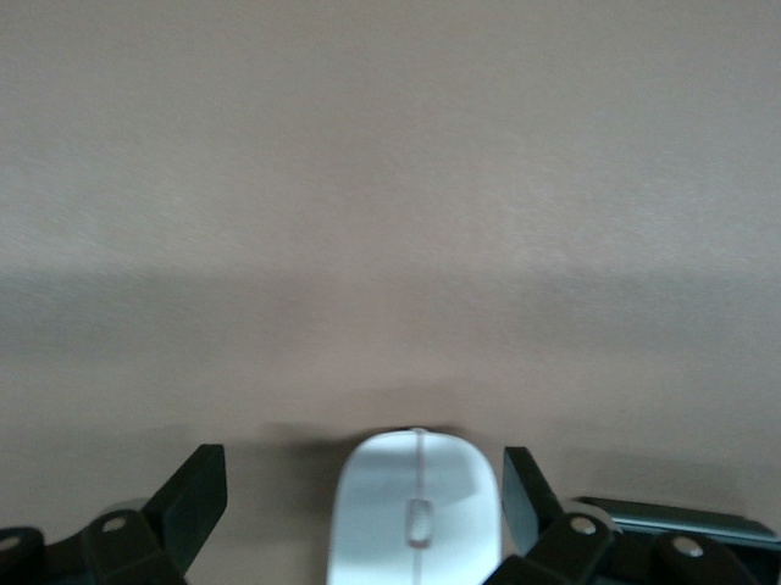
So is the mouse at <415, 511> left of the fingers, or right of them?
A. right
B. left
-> A
